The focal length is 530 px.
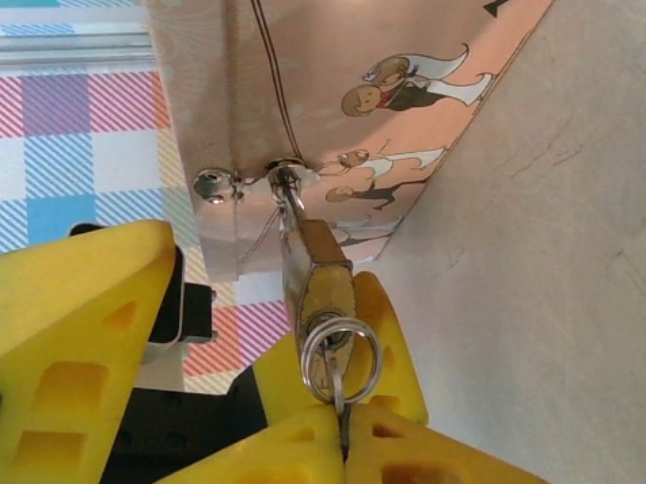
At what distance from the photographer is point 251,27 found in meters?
0.103

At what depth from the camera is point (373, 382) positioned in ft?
0.376

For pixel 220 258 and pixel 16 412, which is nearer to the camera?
pixel 16 412

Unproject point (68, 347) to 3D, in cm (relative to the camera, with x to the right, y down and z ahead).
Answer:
(-4.2, 1.7, 8.8)

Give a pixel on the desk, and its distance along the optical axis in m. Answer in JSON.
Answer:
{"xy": [614, 247], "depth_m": 0.104}

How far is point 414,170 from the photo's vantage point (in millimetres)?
184

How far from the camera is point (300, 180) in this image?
0.542 ft

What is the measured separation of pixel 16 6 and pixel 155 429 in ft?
2.290

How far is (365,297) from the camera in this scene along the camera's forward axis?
127 millimetres

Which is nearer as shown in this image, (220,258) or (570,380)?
(570,380)

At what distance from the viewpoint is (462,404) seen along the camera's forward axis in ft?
0.615

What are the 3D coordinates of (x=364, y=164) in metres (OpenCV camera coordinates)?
(0.013, -0.025, 0.170)

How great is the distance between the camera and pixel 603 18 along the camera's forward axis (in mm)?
100

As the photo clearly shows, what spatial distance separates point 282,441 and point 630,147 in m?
0.081

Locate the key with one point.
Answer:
(339, 399)

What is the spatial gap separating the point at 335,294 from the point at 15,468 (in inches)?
2.53

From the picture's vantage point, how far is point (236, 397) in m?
0.171

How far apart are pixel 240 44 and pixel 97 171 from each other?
699 mm

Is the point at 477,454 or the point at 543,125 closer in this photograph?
the point at 477,454
